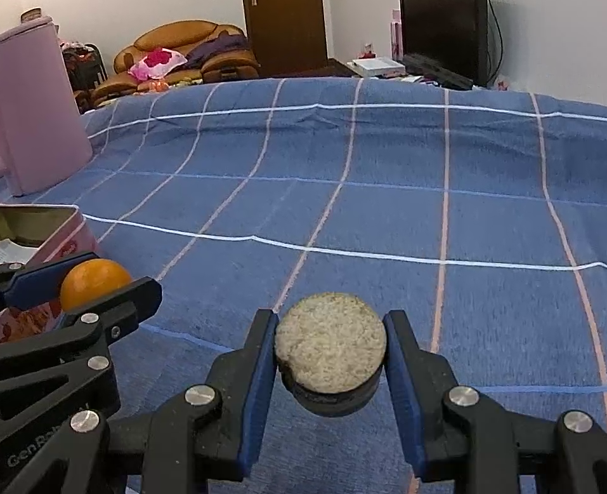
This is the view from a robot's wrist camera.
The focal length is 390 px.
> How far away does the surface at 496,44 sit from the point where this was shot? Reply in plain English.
From where the picture was taken, the surface at 496,44 is about 51.4 inches away.
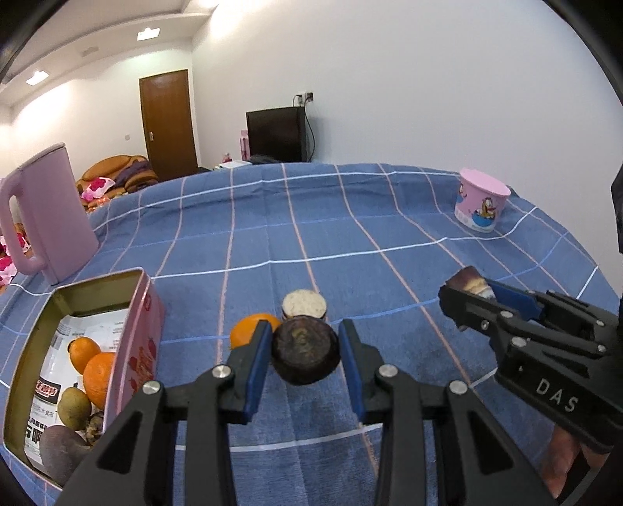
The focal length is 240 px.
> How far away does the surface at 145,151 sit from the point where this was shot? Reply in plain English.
From where the picture was taken, the surface at 145,151 is about 117.3 inches away.
